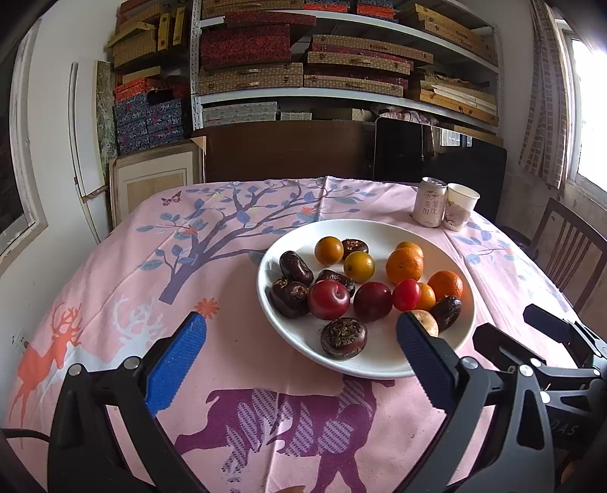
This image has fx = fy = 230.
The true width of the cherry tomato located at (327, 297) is 3.9 centimetres.
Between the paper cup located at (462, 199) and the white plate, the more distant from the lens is the paper cup.
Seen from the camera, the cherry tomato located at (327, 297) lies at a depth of 20.1 centimetres.
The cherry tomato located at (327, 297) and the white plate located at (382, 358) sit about 7.9 centimetres from each other.
